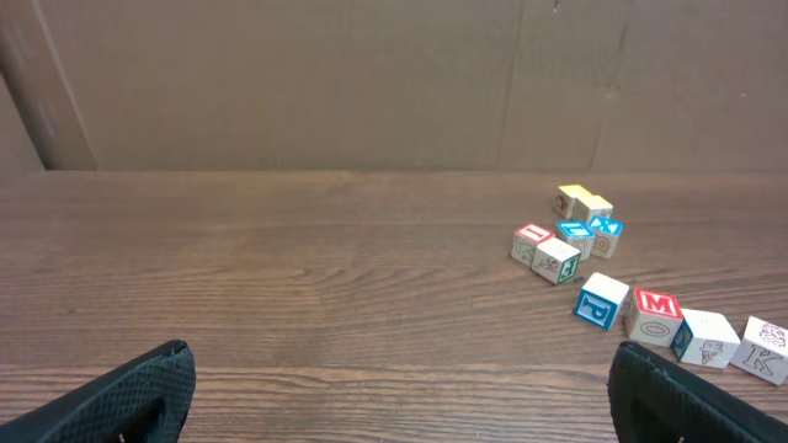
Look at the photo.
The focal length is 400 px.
Tool tip moves 40 cm along its heading. Still short of the block at <704, 345> afterwards? nope
How far should the hand move laterally to line up with the block at <704, 345> in cm? Round it. right 23
